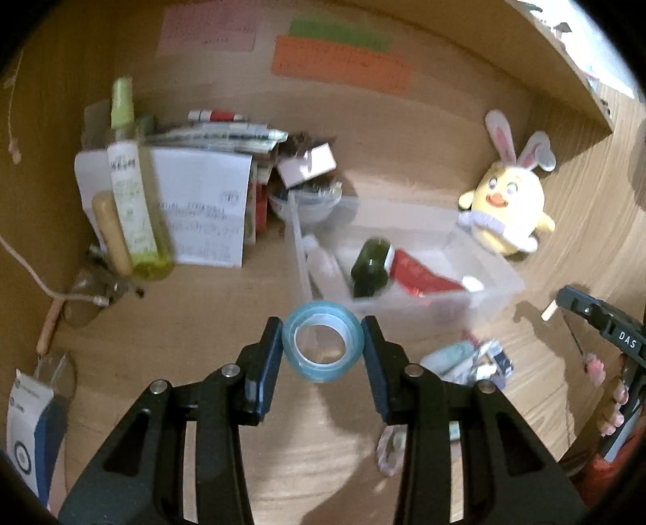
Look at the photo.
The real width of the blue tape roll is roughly 3.8 cm.
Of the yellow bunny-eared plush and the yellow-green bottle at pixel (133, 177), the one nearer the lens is the yellow-green bottle.
